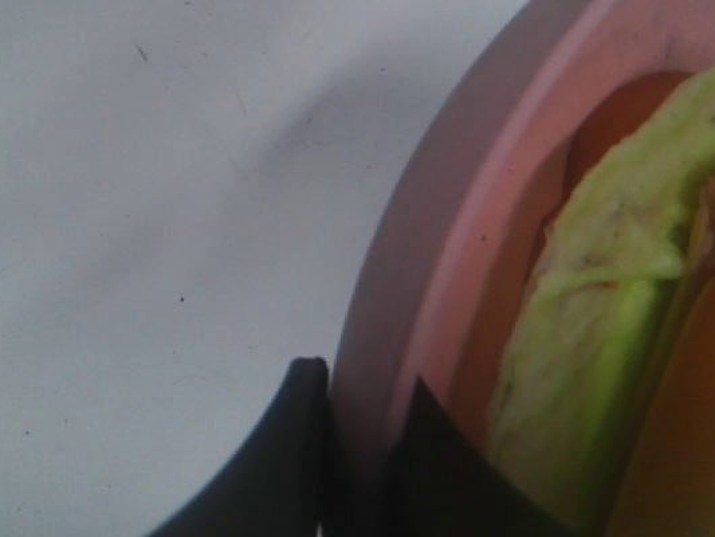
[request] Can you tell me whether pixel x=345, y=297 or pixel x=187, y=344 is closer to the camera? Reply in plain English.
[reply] Pretty sure it's pixel x=187, y=344.
